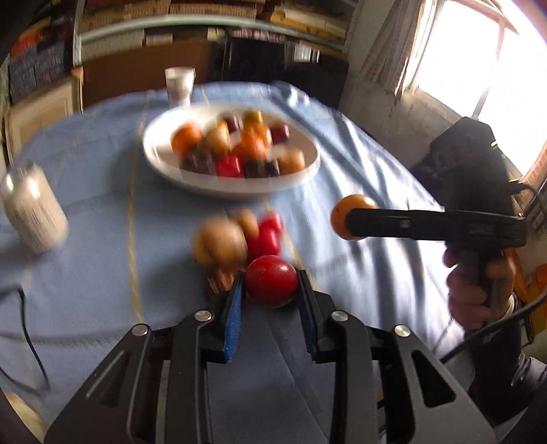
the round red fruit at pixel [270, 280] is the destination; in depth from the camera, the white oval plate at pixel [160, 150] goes closer
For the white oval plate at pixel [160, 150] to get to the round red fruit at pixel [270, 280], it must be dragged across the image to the right.
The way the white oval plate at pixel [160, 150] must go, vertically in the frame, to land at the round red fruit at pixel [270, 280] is down.
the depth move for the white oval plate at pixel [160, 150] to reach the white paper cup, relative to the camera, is farther
